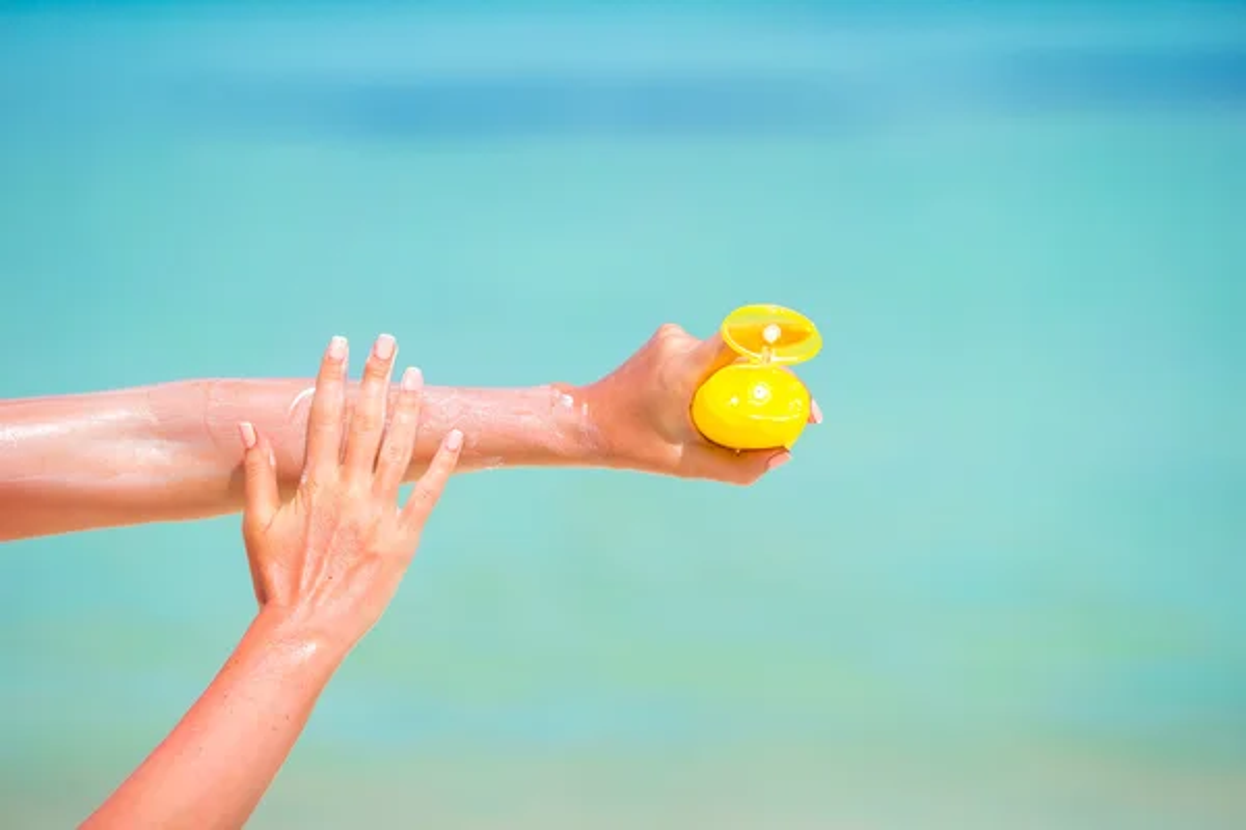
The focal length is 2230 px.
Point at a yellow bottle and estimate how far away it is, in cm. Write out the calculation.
Location: (759, 380)
Edges: (734, 449), (783, 308)
Span in the image = √((783 - 734)² + (449 - 308)²) = 149 px
Actual span ≈ 8.5 cm
Distance from the camera = focal length · actual span / span in the image = 2230 · 8.5 / 149 = 127.2 cm
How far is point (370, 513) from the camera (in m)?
1.066
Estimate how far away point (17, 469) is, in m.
1.238
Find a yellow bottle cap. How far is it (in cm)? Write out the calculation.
Location: (771, 335)
Edges: (723, 326), (821, 343)
Span in the image = √((821 - 723)² + (343 - 326)²) = 99 px
Actual span ≈ 5.6 cm
Distance from the camera = focal length · actual span / span in the image = 2230 · 5.6 / 99 = 126.1 cm
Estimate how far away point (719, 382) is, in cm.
126.6
